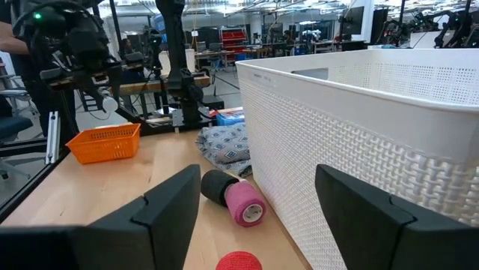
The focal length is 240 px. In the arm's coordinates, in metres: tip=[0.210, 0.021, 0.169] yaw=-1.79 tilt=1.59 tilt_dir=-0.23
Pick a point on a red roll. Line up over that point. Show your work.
Red roll: at (238, 259)
Going straight down, the gripper lands: below the picture
Offset right in the picture: about -0.024 m
Offset up in the picture: about 0.088 m
Picture right, in the arm's axes = (cos(yaw), sin(yaw)) = (cos(-1.79), sin(-1.79)) = (-0.217, -0.976)
Picture up, in the arm's axes = (-sin(yaw), cos(yaw)) = (0.976, -0.217)
Move = offset right * picture right + offset up * picture up = -0.024 * (-0.217, -0.976) + 0.088 * (0.976, -0.217) = (0.091, 0.004) m
Goal = tip + move = (0.210, 0.021) + (0.091, 0.004) = (0.301, 0.025) m
Distance to move = sqrt(0.091^2 + 0.004^2) = 0.091 m
Lined up to begin with (within 0.02 m)? 0.091 >= 0.02, so no
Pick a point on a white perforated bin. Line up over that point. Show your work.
White perforated bin: at (382, 122)
Going straight down, the gripper lands: below the picture
Offset right in the picture: about 0.067 m
Offset up in the picture: about 0.028 m
Picture right, in the arm's axes = (cos(yaw), sin(yaw)) = (cos(-1.79), sin(-1.79)) = (-0.217, -0.976)
Picture up, in the arm's axes = (-sin(yaw), cos(yaw)) = (0.976, -0.217)
Move = offset right * picture right + offset up * picture up = 0.067 * (-0.217, -0.976) + 0.028 * (0.976, -0.217) = (0.013, -0.071) m
Goal = tip + move = (0.210, 0.021) + (0.013, -0.071) = (0.223, -0.050) m
Distance to move = sqrt(0.013^2 + (-0.071)^2) = 0.072 m
Lined up to begin with (within 0.02 m)? 0.072 >= 0.02, so no
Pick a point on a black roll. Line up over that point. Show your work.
Black roll: at (217, 180)
Going straight down, the gripper lands: below the picture
Offset right in the picture: about -0.058 m
Offset up in the picture: about 0.251 m
Picture right, in the arm's axes = (cos(yaw), sin(yaw)) = (cos(-1.79), sin(-1.79)) = (-0.217, -0.976)
Picture up, in the arm's axes = (-sin(yaw), cos(yaw)) = (0.976, -0.217)
Move = offset right * picture right + offset up * picture up = -0.058 * (-0.217, -0.976) + 0.251 * (0.976, -0.217) = (0.258, 0.002) m
Goal = tip + move = (0.210, 0.021) + (0.258, 0.002) = (0.468, 0.023) m
Distance to move = sqrt(0.258^2 + 0.002^2) = 0.258 m
Lined up to begin with (within 0.02 m)? 0.258 >= 0.02, so no
